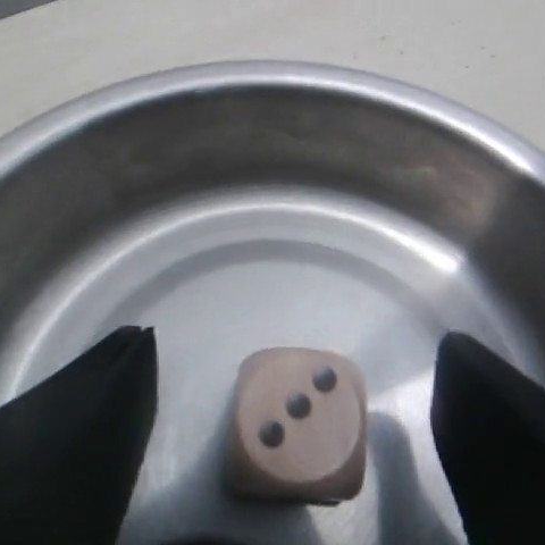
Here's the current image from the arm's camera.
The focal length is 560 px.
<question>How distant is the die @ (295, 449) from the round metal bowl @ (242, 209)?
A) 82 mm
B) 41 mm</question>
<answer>A)</answer>
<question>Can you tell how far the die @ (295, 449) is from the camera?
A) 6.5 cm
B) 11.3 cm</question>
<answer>B)</answer>
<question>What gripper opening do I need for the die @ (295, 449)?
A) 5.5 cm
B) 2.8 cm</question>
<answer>B)</answer>
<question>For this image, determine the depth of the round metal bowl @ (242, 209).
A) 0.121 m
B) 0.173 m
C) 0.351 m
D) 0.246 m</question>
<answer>B)</answer>
